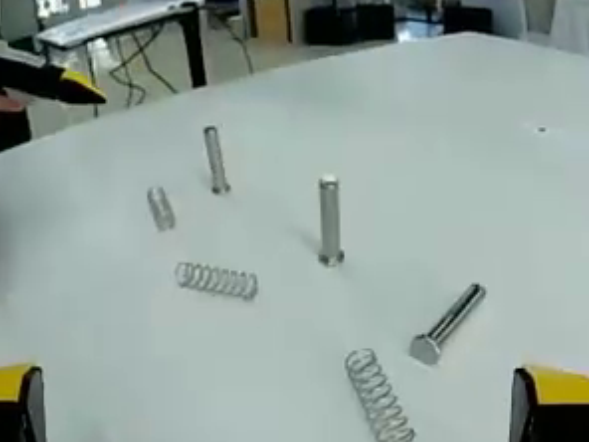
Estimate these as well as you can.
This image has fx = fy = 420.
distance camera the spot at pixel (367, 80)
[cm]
64.3

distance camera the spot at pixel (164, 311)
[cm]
24.0

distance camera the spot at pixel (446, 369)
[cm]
19.0

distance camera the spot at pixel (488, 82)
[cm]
60.9

